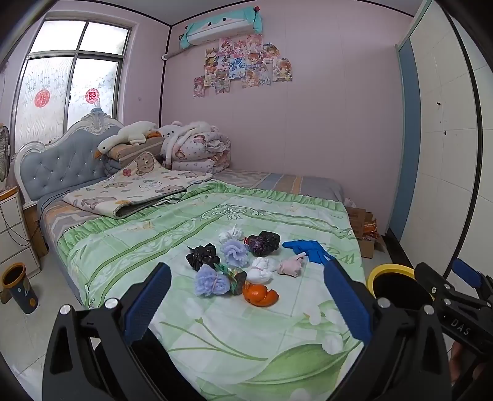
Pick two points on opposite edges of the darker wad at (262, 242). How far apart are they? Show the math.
Actual size ≈ 6.4 cm
Edge pixels: (260, 233), (267, 255)
Size in the image = √((267 - 260)² + (255 - 233)²) = 23 px
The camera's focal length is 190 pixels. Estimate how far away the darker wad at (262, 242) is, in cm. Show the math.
Depth = focal length · actual size / size in the image = 190 · 6.4 / 23 = 52.9 cm
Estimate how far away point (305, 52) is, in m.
1.365
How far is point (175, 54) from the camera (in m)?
1.878
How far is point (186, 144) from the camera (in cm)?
158.5
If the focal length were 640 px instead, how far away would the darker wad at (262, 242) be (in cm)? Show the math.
Depth = focal length · actual size / size in the image = 640 · 6.4 / 23 = 178.1 cm
